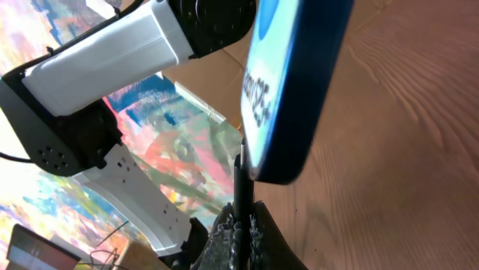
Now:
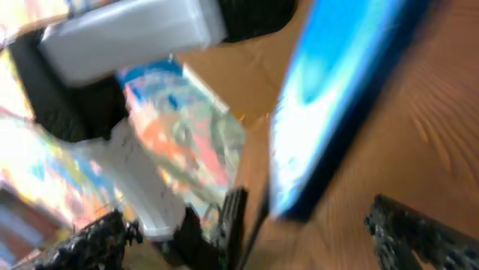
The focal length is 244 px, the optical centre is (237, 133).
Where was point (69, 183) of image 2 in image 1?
[82, 215]
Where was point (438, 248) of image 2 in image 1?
on the gripper
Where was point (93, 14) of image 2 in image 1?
[71, 48]
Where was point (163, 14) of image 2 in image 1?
[132, 40]
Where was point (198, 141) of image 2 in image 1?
[201, 154]
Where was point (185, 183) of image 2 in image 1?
[194, 198]
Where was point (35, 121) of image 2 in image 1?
[29, 159]
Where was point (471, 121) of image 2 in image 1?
[457, 94]
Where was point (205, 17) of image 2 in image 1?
[170, 36]
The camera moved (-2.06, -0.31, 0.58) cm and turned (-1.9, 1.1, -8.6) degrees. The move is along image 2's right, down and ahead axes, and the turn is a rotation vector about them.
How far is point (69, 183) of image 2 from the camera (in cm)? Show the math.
In image 1: (82, 215)
Lens distortion: small
With the camera's turn undone = (82, 215) rotated by (1.9, -1.1, 8.6) degrees = (67, 183)
Disparity in x = 67 - 69 = -2 px, too small to triangulate
Depth by eye ~ 138.7 cm
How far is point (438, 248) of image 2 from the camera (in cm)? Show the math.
In image 1: it moves with the camera, so can't triangulate
Depth by eye ~ 6.2 cm
